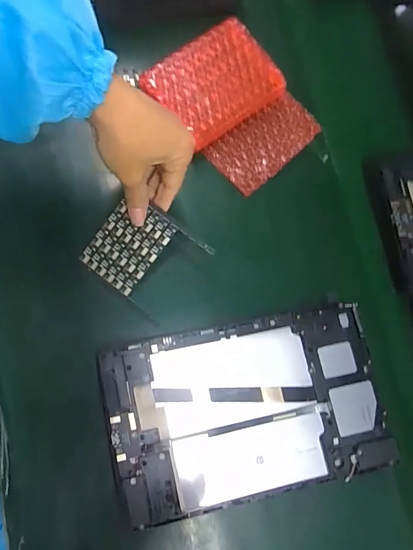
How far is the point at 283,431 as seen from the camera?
1.047 ft

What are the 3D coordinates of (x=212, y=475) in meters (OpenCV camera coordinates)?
(0.005, 0.167, 0.296)

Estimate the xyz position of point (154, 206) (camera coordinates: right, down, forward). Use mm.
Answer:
(-49, -62, 356)

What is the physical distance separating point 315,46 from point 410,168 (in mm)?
226

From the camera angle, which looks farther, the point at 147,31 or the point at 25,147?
the point at 147,31

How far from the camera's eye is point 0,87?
0.237 metres

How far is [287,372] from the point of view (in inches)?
13.14

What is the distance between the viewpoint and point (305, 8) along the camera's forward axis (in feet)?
1.695

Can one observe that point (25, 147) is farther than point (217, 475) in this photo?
Yes

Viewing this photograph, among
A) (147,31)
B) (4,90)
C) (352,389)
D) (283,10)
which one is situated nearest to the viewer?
(4,90)

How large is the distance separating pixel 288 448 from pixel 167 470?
0.348ft

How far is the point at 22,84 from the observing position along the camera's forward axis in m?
0.231

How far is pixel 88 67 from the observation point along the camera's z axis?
0.249 meters

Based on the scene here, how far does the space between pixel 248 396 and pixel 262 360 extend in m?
0.034

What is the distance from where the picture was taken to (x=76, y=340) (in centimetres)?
37.6

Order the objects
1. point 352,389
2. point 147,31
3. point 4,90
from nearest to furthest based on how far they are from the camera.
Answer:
point 4,90 < point 352,389 < point 147,31

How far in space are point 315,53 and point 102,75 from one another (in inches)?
15.36

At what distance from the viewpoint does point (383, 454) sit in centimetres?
32.6

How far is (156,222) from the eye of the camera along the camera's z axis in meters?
0.355

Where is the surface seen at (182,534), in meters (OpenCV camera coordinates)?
(-0.021, 0.230, 0.307)

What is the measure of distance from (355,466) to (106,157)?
0.326 meters

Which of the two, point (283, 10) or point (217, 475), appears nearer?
point (217, 475)
